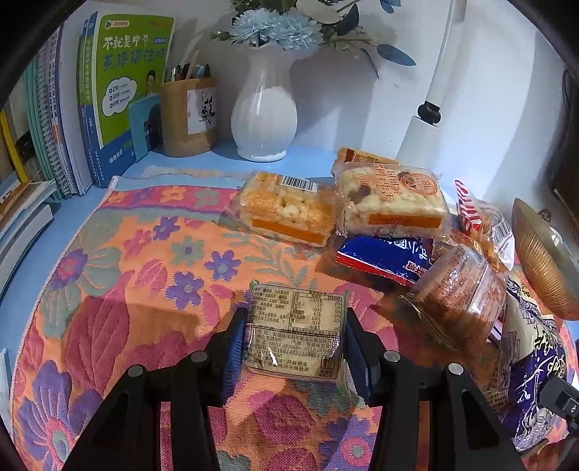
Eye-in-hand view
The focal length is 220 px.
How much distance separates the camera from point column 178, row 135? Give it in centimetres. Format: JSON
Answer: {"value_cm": 26.6}
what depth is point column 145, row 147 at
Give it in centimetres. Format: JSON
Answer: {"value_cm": 28.8}
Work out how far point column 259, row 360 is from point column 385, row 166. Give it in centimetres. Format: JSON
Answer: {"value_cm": 15.5}
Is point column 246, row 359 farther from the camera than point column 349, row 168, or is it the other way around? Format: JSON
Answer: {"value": "point column 349, row 168"}
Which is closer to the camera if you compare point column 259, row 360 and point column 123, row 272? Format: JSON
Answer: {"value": "point column 259, row 360"}
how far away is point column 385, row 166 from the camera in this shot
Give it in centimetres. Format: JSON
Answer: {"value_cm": 14.9}
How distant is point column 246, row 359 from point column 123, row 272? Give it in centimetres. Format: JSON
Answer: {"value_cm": 11.2}
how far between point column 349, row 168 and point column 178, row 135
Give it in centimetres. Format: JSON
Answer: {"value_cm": 26.3}
